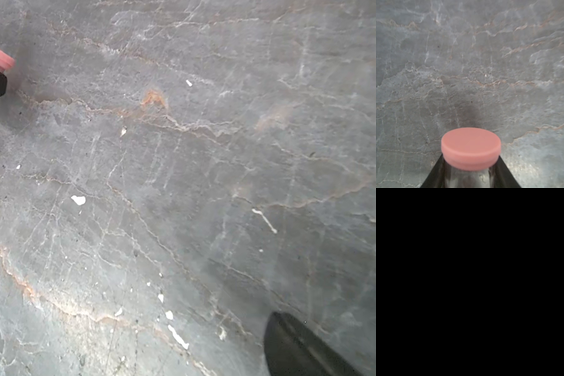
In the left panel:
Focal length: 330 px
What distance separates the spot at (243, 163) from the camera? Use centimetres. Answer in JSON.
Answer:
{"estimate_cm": 19.5}
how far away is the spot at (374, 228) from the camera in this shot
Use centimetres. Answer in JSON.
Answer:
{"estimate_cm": 17.6}
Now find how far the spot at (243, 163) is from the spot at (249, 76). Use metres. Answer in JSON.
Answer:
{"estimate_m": 0.051}
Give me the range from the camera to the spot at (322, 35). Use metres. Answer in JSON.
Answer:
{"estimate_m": 0.199}
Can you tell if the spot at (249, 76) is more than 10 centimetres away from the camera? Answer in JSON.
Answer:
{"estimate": true}
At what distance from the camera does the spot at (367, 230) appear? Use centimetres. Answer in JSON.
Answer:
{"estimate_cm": 17.6}
